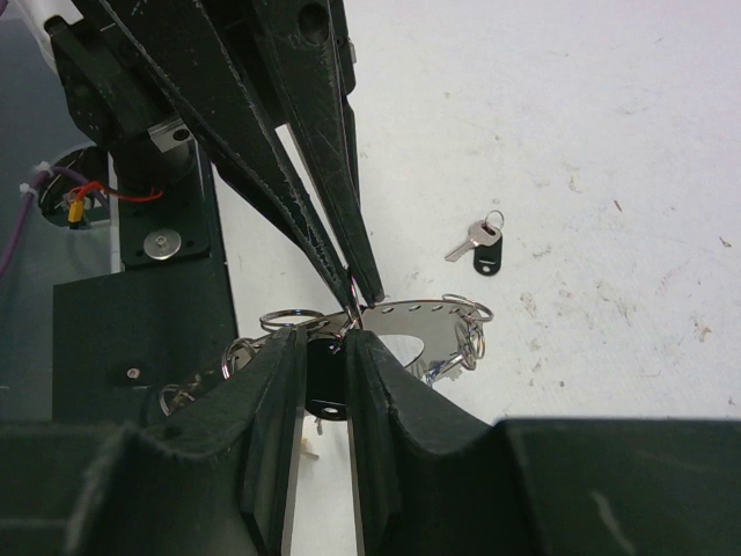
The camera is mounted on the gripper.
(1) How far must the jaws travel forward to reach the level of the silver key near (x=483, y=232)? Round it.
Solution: The along-axis distance from the fingertips to the silver key near (x=483, y=232) works out to 0.22 m.
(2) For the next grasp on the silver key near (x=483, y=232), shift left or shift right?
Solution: The silver key near (x=483, y=232) is positioned to the gripper's right.
